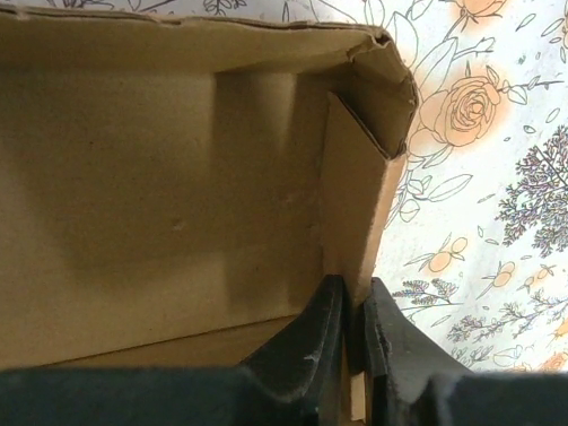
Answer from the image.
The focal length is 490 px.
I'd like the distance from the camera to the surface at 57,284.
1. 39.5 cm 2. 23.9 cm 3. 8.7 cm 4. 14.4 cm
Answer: 4.
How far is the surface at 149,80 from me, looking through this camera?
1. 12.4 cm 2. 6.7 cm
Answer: 1.
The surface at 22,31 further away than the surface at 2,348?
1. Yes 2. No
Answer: 2.
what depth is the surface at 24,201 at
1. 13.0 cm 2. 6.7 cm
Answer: 1.
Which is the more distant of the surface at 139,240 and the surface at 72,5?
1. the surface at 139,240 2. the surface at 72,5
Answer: 1.
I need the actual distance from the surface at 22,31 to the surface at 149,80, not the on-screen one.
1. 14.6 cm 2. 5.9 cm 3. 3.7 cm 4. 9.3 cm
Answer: 3.
